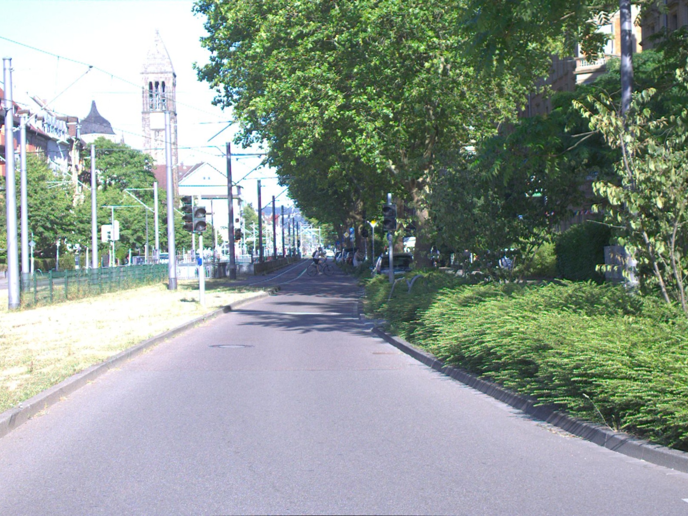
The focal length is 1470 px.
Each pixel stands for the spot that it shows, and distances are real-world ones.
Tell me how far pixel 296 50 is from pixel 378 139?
519cm

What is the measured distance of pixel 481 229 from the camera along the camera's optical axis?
24.2 m

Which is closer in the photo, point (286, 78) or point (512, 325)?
point (512, 325)

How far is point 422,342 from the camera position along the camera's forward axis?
2553 cm

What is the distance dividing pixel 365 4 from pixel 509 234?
931 inches

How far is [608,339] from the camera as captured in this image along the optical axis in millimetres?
12563

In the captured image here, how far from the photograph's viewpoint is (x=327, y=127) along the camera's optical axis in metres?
45.6

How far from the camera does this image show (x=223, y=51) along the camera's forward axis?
46.6m

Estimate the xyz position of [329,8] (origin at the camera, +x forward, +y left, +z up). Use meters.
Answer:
(42.74, 0.42, 7.19)

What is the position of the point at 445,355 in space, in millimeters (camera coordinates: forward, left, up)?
(21250, -1456, -1394)

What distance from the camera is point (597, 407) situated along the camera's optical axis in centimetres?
1262

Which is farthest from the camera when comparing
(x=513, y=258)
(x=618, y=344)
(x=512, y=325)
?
(x=513, y=258)

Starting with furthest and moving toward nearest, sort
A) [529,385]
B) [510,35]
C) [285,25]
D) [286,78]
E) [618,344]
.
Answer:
[286,78] > [285,25] > [510,35] > [529,385] > [618,344]

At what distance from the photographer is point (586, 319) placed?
50.7 ft

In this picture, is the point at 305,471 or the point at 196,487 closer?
the point at 196,487

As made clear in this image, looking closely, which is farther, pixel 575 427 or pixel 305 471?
pixel 575 427

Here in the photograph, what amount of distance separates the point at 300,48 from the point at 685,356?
37360 mm

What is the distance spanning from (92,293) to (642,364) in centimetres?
4292

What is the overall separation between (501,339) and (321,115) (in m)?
28.1

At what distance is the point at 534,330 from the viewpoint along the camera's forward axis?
1552cm

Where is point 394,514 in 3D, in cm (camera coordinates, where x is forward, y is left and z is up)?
(871, -30, -150)

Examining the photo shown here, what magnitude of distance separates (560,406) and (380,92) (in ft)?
103

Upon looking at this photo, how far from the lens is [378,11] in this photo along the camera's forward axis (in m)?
40.4
